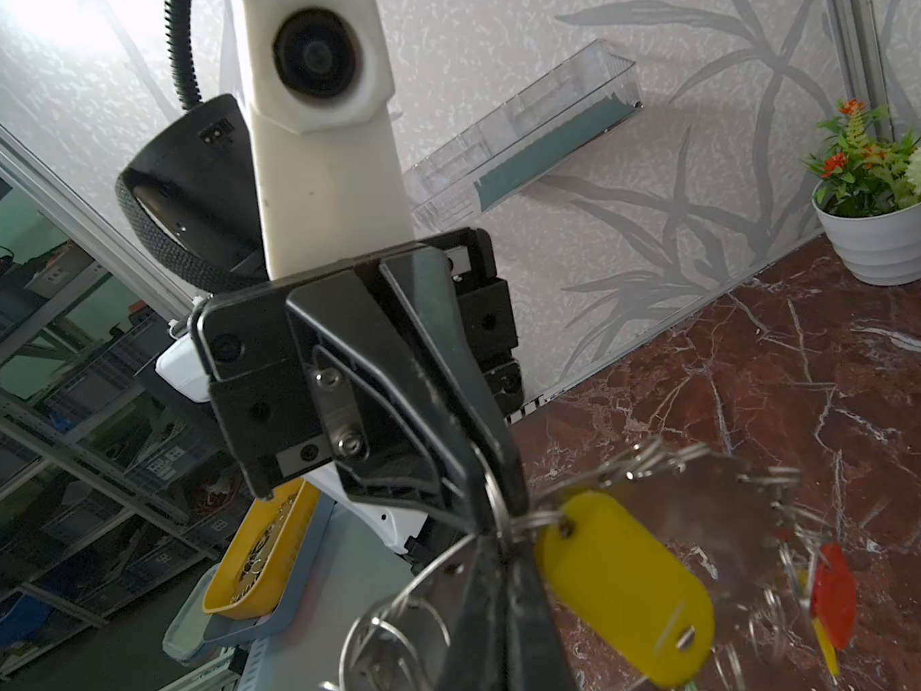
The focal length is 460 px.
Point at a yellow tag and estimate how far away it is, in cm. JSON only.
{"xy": [625, 579], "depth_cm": 10.5}
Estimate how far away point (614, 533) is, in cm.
10.6
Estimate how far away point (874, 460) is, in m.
0.445
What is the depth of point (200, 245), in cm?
18.8
